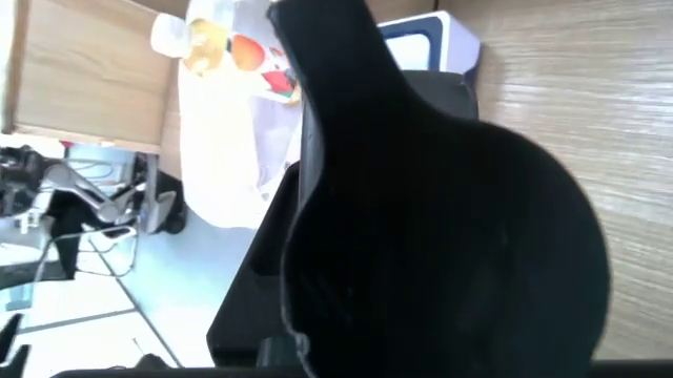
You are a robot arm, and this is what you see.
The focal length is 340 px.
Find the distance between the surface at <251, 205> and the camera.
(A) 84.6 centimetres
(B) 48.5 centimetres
B
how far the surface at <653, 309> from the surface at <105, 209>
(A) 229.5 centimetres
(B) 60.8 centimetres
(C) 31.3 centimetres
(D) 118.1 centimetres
A
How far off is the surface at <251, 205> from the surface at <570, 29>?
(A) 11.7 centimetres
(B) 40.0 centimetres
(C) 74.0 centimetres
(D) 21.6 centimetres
B
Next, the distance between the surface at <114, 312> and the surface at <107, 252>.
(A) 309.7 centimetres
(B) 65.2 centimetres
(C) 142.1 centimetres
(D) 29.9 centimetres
B
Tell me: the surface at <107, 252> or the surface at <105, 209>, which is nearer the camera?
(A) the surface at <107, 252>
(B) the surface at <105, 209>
B
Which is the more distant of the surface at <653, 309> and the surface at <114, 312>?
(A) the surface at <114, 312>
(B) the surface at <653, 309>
A
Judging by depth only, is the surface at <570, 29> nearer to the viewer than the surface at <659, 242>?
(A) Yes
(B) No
B
